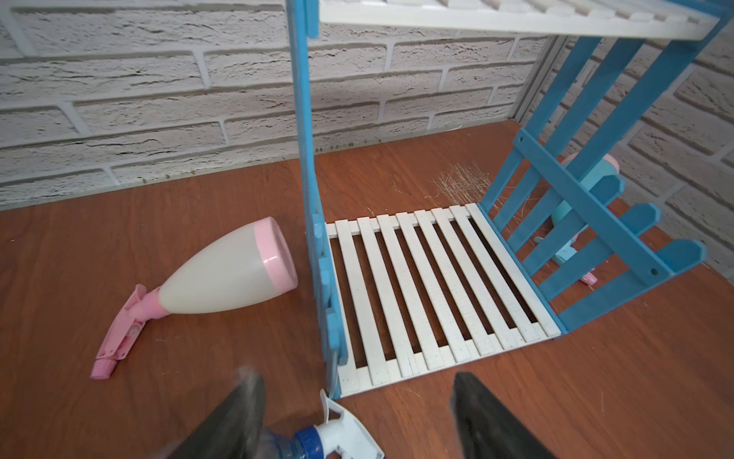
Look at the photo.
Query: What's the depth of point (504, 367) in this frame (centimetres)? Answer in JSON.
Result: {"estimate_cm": 29.7}
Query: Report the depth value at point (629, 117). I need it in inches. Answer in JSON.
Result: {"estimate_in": 9.0}
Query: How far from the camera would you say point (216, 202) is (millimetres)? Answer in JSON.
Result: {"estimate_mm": 404}
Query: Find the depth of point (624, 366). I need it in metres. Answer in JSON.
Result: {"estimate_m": 0.312}
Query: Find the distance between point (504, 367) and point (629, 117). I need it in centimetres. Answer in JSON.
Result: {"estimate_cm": 26.1}
